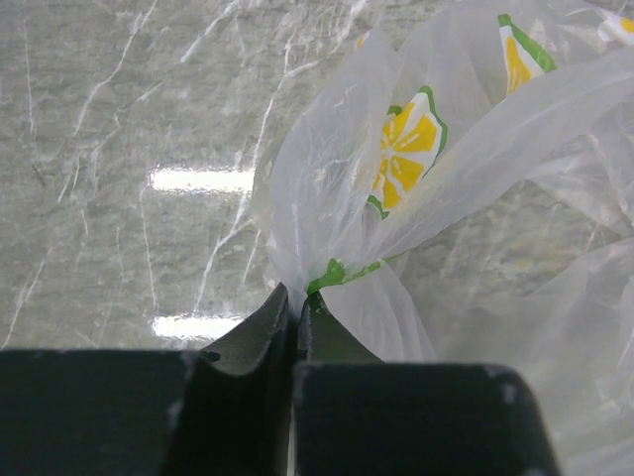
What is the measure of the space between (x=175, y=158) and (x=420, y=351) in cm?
25.2

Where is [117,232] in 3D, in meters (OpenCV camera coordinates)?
(-0.160, -0.006, 0.311)

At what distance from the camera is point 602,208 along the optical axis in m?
0.320

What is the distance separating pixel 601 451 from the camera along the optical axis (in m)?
0.323

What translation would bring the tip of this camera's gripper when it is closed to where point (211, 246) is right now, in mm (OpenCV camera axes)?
(-78, -13, 164)

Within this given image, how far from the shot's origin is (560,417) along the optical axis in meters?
0.325

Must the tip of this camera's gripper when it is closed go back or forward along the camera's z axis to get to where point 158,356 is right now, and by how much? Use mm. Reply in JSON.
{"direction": "back", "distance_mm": 115}

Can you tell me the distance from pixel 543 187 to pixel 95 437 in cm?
36.1

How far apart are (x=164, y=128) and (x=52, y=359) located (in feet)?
1.015

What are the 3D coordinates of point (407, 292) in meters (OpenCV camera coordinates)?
(0.075, 0.042, 0.318)

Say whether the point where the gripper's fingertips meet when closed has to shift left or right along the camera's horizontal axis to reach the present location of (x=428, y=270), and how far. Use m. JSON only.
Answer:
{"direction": "right", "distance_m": 0.099}

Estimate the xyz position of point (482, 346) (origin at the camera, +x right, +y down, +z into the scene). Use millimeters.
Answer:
(140, 89, 322)

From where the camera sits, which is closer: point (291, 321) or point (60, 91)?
point (291, 321)

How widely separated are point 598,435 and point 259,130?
38.1 cm

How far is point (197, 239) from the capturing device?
0.313 metres

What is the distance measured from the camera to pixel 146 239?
0.312 meters

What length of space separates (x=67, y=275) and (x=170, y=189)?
109mm

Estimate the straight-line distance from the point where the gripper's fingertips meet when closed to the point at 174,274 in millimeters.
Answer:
197

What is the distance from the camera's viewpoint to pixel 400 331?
309mm

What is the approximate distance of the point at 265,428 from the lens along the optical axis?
2.46 inches

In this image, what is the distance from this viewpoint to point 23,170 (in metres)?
0.307

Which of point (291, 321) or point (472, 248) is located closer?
point (291, 321)

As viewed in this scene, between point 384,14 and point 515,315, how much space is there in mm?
270

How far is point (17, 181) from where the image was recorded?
308 mm
